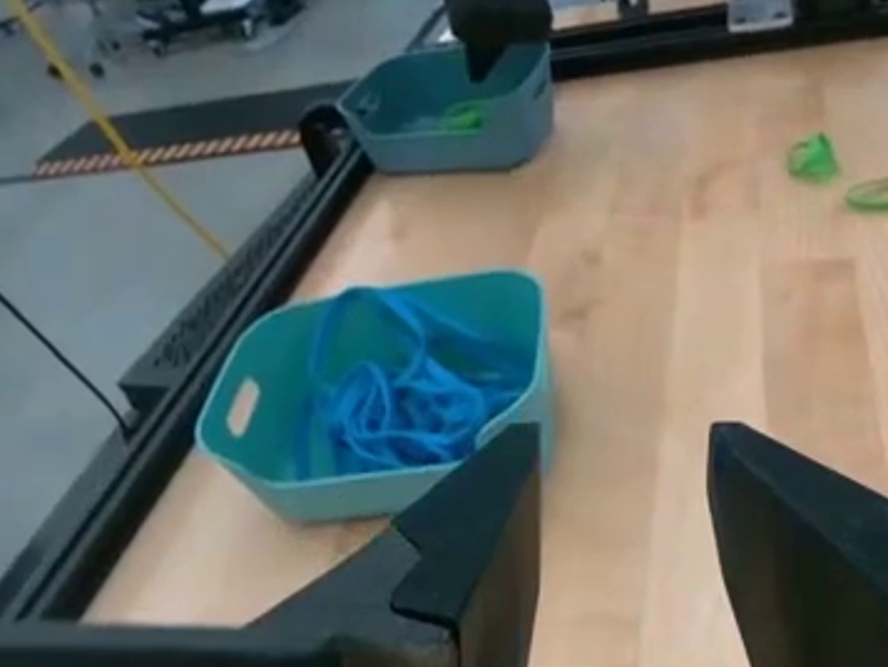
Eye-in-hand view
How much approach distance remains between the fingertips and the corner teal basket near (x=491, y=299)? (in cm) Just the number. 28.0
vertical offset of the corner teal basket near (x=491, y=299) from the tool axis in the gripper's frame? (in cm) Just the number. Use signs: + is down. 6.5
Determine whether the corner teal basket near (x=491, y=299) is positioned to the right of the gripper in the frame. No
